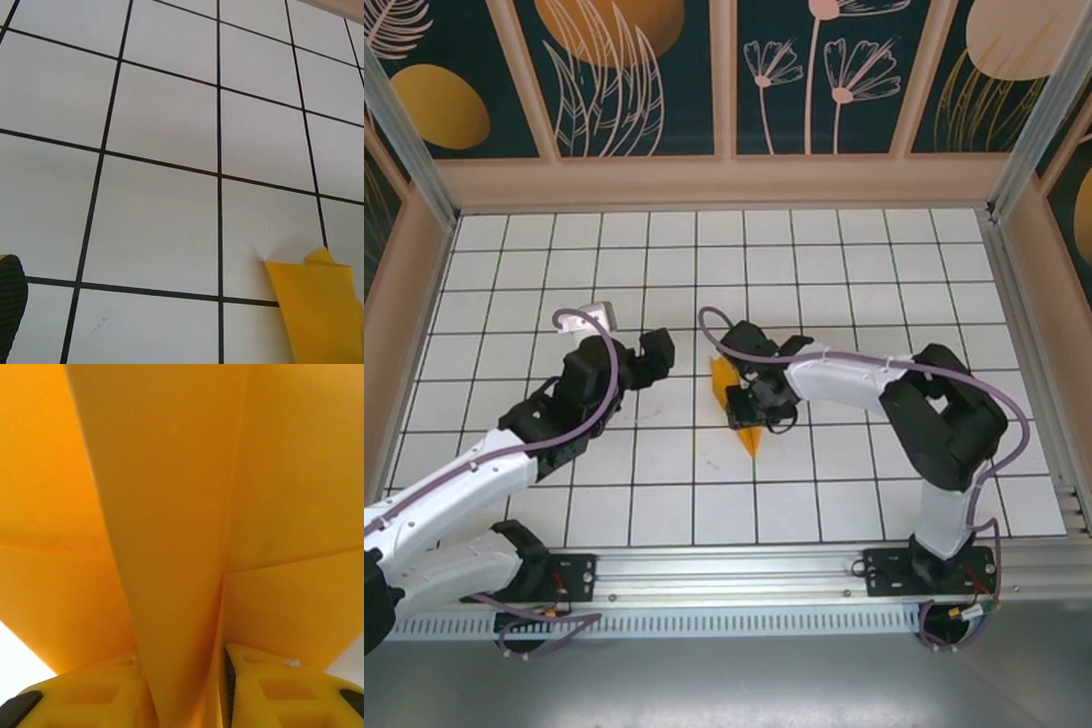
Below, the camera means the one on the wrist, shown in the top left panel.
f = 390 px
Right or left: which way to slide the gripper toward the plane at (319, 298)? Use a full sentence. The plane at (319, 298) lies to the gripper's right.
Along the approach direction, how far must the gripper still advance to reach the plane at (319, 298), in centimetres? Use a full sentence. Counting only the direction the gripper points, the plane at (319, 298) is ahead of the jaw tips by 13.2 centimetres.
